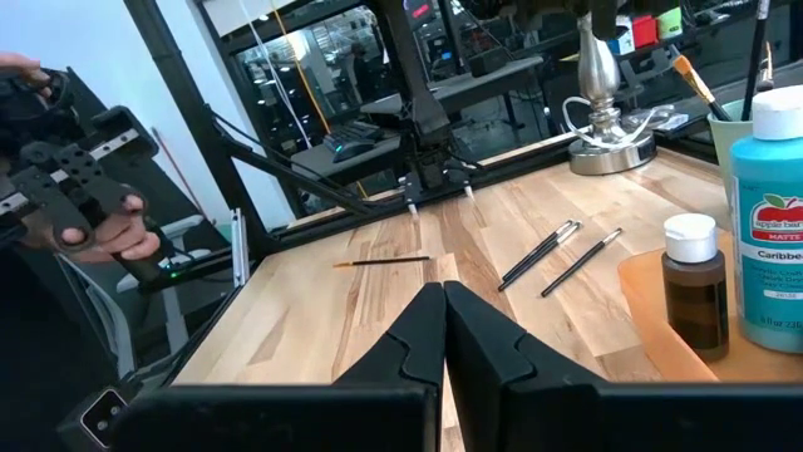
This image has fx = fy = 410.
* **the green cup at column 729, row 132 left-right relation to gripper:** Right
* **the small brown bottle at column 693, row 259 depth (from camera):** 247mm
* **the tall teal bottle at column 765, row 155 camera distance:** 219mm
* **vertical fingertip jog to the tall teal bottle at column 765, row 155 in wrist frame:** Up: 15mm
* **sideways alignment to the tall teal bottle at column 765, row 155:** Right: 182mm
* **the small brown bottle at column 693, row 259 left or right of hand:** Right
